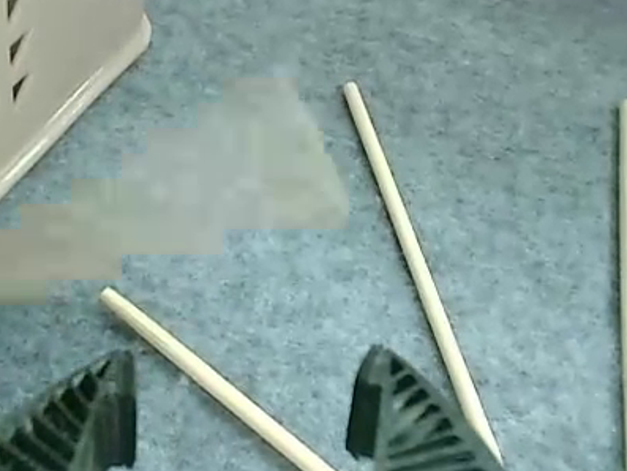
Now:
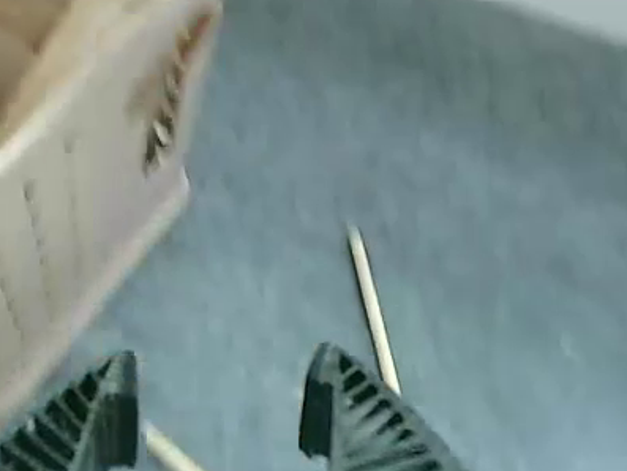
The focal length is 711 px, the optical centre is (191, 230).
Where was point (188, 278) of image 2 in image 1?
[153, 130]
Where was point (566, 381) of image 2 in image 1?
[606, 246]
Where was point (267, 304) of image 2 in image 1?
[251, 160]
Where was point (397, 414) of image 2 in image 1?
on the gripper
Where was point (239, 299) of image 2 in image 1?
[216, 153]
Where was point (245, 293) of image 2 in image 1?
[224, 147]
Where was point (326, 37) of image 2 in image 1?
out of view
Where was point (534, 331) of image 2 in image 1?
[563, 193]
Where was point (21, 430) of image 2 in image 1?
on the gripper
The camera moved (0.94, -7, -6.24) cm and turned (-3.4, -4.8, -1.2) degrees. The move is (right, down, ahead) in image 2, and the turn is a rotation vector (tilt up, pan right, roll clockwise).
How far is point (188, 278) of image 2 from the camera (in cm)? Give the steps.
Match in image 1: (153, 130)
Lens distortion: small
With the camera's turn undone = (153, 130) rotated by (3.4, 4.8, 1.2) degrees = (215, 86)
Parallax in y = 86 - 278 = -192 px
Pixels from centre = 86 - 230 = -144 px
Depth = (focal length * move down - pixels from centre * move ahead) / parallax = (711 * (-7) - (-144) * (-6.24)) / (-192) = (-4977 - 898.56) / (-192) = -5875.56 / (-192) = 30.6 cm
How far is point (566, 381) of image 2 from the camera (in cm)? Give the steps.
Match in image 1: (606, 246)
Lens distortion: small
With the camera's turn undone = (606, 246) rotated by (3.4, 4.8, 1.2) degrees = (690, 213)
Parallax in y = 213 - 381 = -168 px
Pixels from centre = 213 - 230 = -17 px
Depth = (focal length * move down - pixels from centre * move ahead) / parallax = (711 * (-7) - (-17) * (-6.24)) / (-168) = (-4977 - 106.08) / (-168) = -5083.08 / (-168) = 30.3 cm
